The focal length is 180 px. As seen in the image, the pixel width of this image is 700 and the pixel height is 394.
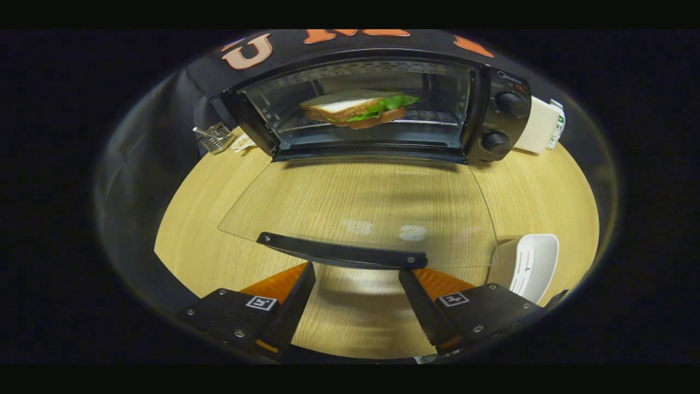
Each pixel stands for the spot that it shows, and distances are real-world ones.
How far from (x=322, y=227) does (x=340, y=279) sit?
7.9cm

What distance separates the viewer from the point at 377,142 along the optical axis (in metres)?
0.239

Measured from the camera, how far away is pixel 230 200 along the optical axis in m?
0.313

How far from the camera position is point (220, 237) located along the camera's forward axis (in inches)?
10.45

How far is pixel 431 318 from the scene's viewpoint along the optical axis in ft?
0.222

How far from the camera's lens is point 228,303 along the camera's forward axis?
0.203ft

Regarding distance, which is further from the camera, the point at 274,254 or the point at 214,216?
the point at 214,216

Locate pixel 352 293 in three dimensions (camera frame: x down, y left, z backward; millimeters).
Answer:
(112, 2, -173)

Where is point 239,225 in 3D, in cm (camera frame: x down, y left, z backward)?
(4.2, 20.2, -26.5)

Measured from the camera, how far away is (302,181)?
0.283 m

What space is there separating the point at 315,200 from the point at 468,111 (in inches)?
9.48

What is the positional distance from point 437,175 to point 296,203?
212mm

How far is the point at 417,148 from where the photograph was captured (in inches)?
8.69

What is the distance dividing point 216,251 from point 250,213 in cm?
11.6

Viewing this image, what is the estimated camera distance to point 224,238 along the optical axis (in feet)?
0.854

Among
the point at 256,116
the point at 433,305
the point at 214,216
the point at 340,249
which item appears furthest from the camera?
the point at 214,216

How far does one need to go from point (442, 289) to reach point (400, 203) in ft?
0.477

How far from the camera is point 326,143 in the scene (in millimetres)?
263

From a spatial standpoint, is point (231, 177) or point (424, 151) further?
point (231, 177)

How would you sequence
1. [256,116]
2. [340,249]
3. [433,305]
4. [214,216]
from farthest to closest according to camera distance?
[214,216], [256,116], [340,249], [433,305]

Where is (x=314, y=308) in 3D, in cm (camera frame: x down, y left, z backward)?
(13.7, 4.6, -16.9)

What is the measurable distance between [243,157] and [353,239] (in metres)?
0.407

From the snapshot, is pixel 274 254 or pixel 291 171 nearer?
pixel 274 254
